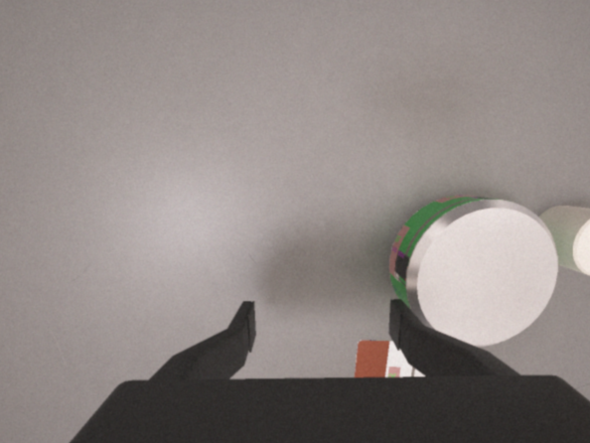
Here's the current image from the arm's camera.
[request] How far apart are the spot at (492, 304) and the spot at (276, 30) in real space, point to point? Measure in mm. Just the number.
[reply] 190
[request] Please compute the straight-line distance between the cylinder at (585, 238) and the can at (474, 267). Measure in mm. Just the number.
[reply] 66
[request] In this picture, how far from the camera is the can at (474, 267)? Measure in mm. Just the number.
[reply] 147
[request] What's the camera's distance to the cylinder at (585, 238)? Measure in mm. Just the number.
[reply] 151
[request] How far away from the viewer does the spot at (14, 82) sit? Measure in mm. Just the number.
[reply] 159
